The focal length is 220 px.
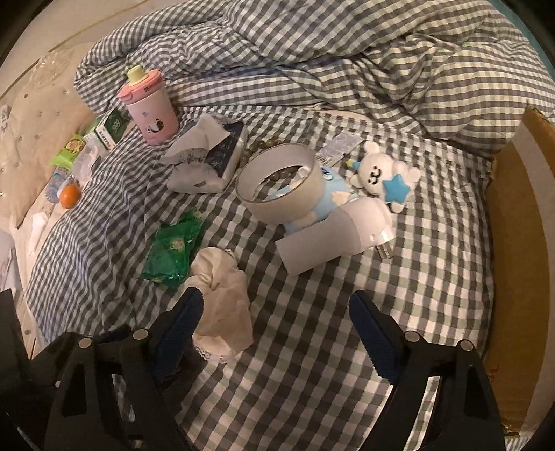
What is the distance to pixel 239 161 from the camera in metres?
0.263

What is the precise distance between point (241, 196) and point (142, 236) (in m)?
0.136

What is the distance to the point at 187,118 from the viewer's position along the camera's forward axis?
37.1 cm

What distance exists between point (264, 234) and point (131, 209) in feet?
0.613

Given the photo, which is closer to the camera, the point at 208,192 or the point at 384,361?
the point at 384,361

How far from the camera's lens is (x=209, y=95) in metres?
0.338

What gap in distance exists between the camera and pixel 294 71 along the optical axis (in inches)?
11.17

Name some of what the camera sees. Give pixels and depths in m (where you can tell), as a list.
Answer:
- green-white medicine box (109,131): 0.358 m
- orange ball (69,195)
- tissue pack (207,155): 0.229 m
- bunched checked duvet (347,57): 0.244 m
- green packet (172,255): 0.175 m
- grey tape ring (277,183)

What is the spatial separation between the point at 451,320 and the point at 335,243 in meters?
0.133

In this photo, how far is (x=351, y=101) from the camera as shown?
29.5 cm

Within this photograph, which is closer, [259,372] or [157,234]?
[259,372]

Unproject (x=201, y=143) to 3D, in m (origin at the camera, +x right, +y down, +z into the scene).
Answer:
(-0.083, -0.090, 0.215)

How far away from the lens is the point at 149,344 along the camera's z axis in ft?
0.201

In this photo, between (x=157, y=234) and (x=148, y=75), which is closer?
(x=157, y=234)

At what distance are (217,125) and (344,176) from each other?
16.8cm

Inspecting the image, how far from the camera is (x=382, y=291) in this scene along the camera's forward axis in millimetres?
158

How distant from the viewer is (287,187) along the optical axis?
0.208 m

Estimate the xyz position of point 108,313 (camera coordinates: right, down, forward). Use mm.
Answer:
(-181, 92, 163)
